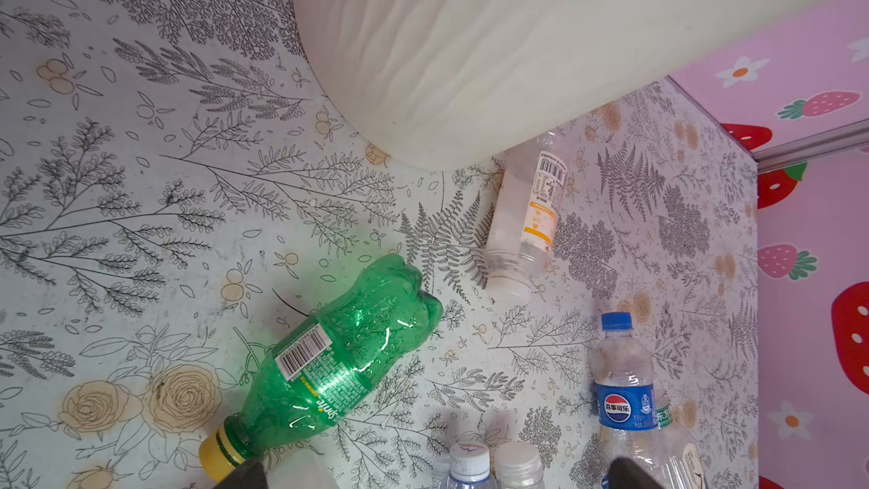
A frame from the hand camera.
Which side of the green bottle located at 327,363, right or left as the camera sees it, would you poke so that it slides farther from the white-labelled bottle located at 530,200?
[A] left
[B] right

[B] right

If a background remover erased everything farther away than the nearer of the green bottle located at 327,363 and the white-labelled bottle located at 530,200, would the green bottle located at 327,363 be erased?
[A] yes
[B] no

[B] no

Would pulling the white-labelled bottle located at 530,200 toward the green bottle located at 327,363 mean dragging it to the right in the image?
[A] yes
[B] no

[B] no

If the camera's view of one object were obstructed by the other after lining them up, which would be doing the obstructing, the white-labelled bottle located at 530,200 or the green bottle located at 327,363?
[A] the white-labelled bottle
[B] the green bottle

[B] the green bottle

